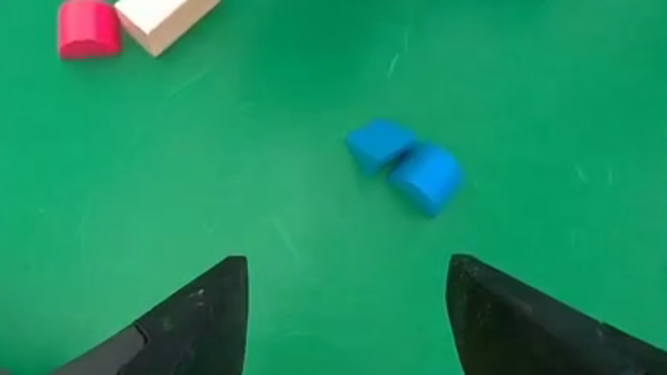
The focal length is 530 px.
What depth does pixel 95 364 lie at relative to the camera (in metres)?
0.061

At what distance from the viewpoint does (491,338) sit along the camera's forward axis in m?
0.088

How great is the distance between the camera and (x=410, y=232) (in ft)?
1.056

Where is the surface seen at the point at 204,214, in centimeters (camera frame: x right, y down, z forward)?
(-7.7, 1.6, 30.9)

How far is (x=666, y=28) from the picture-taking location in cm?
38.6

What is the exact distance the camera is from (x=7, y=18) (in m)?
0.329

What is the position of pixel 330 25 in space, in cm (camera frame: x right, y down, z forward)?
(-0.3, -10.9, 35.6)

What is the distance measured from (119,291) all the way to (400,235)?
166 mm

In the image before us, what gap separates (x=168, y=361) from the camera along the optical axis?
0.205 feet

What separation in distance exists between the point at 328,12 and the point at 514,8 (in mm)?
131

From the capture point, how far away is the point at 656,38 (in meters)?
0.383

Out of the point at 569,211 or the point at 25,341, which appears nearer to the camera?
the point at 25,341

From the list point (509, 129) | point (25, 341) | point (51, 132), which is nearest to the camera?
point (25, 341)

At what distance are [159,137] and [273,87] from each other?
0.258 ft

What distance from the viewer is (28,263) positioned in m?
0.288

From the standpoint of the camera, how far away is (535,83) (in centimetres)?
36.1

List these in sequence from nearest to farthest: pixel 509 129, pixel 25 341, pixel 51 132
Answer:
pixel 25 341
pixel 51 132
pixel 509 129

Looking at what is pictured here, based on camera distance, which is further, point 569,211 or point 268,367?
point 569,211

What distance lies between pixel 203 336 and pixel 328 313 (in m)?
0.236

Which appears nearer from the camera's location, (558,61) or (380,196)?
(380,196)

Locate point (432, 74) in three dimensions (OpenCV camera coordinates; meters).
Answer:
(0.065, -0.075, 0.355)

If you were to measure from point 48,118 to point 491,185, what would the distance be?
0.913 feet

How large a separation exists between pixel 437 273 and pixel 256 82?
16.3 centimetres
